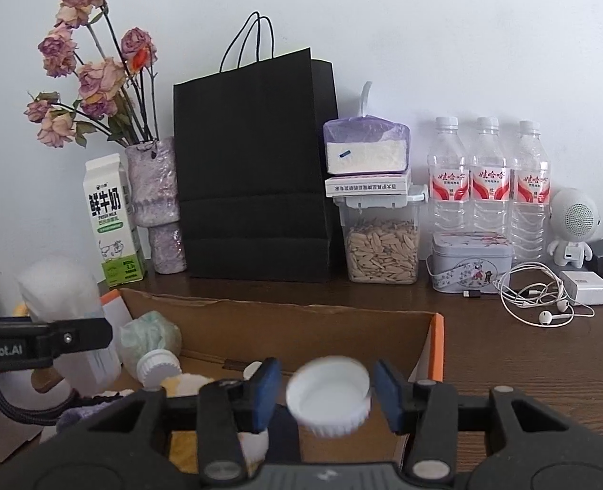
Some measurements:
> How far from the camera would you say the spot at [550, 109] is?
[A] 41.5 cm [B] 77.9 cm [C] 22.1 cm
[A] 41.5 cm
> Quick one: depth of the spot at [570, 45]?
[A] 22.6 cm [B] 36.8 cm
[B] 36.8 cm
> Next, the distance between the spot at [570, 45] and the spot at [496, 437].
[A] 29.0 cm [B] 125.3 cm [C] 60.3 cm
[C] 60.3 cm
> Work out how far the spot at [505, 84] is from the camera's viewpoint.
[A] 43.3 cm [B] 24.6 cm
[A] 43.3 cm
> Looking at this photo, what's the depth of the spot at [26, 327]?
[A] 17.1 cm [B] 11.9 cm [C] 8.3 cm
[B] 11.9 cm
